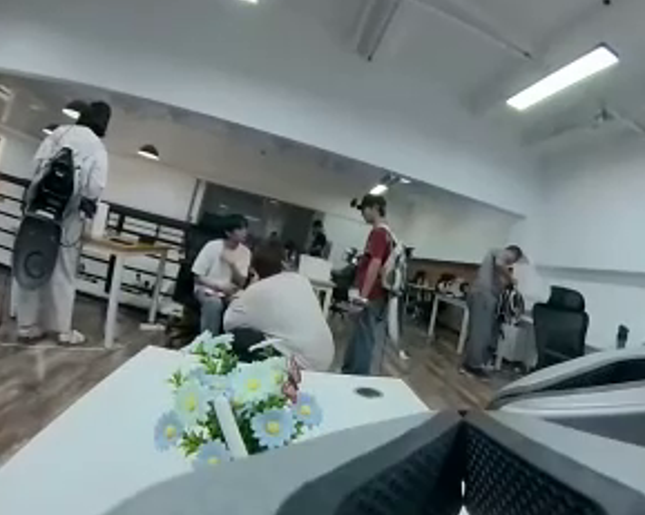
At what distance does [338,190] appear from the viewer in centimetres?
594.6

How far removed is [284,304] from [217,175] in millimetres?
4494

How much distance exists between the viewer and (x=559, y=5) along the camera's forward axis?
6.222 ft

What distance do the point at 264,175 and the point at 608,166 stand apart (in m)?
5.28

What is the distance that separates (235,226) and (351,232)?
3.22 metres

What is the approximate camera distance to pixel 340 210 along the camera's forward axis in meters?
5.95

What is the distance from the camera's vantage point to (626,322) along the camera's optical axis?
2451 mm

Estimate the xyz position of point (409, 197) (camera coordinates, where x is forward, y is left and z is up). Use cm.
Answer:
(597.8, -153.4, 111.0)

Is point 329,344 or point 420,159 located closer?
point 329,344

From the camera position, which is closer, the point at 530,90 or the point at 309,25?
the point at 530,90

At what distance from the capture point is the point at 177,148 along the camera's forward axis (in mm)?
6466

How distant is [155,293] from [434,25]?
372.7cm

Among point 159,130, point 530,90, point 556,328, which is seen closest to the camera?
point 556,328

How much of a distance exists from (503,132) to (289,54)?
293.8 cm

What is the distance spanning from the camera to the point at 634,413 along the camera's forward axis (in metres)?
0.07

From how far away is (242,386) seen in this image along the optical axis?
0.30 m

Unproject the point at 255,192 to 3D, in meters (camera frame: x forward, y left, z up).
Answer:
(6.027, 1.163, 1.087)

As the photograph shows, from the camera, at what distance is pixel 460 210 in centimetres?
582.9

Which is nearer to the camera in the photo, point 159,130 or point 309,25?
point 309,25

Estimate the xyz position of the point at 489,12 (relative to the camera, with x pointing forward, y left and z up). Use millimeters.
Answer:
(2372, -1325, 2278)

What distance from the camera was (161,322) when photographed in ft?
11.32

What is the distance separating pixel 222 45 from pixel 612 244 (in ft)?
16.31

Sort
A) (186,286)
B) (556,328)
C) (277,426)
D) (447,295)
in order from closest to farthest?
(277,426) < (556,328) < (186,286) < (447,295)
